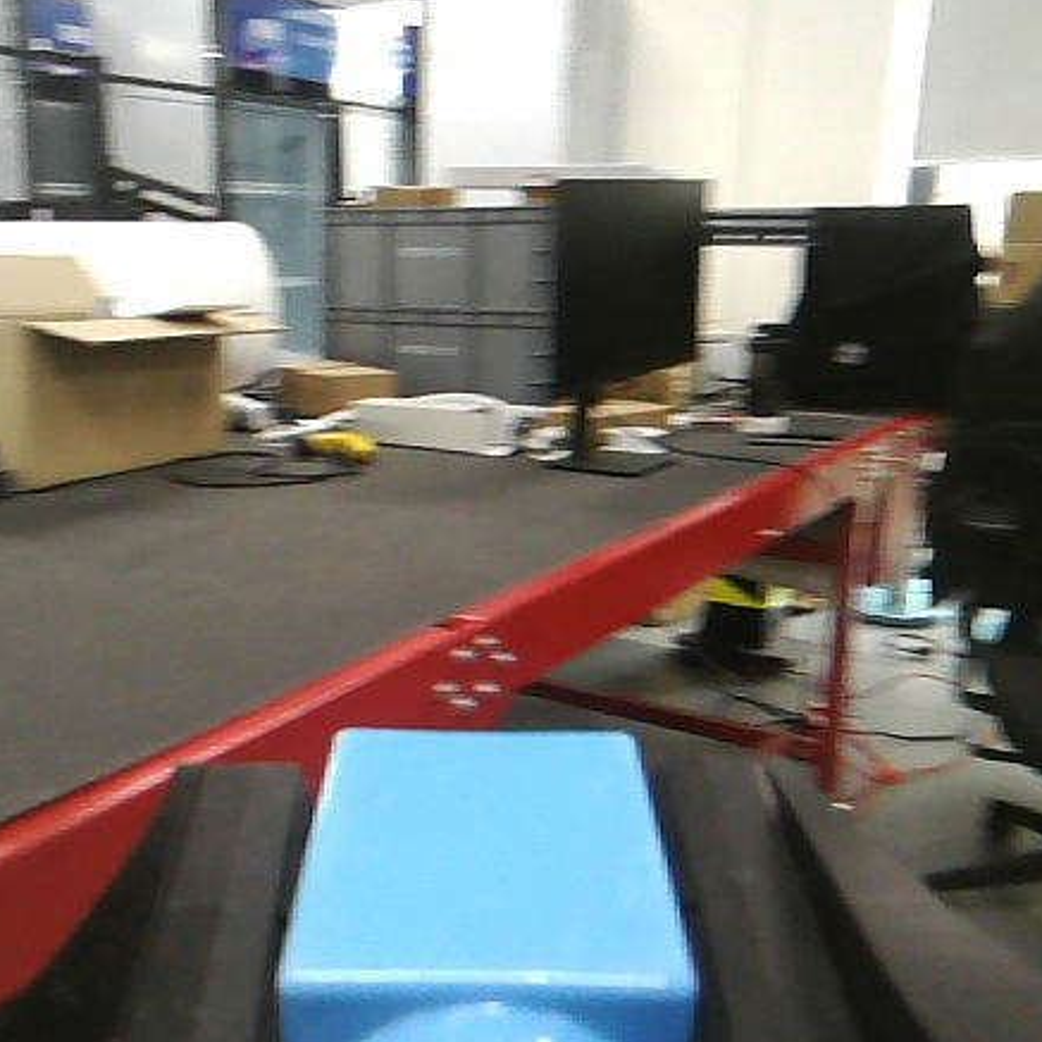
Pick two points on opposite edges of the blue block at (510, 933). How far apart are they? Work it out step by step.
Real span ≈ 2.9 cm
Edges: (287, 933), (683, 933)
Span in pixels = 683 - 287 = 396 px
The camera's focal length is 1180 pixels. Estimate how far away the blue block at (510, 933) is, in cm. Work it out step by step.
Distance = focal length × real span / span in pixels = 1180 × 2.9 / 396 = 8.6 cm
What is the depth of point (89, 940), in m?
0.091
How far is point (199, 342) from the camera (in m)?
1.901
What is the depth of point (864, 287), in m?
2.270
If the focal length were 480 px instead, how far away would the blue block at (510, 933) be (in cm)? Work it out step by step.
Distance = focal length × real span / span in pixels = 480 × 2.9 / 396 = 3.5 cm
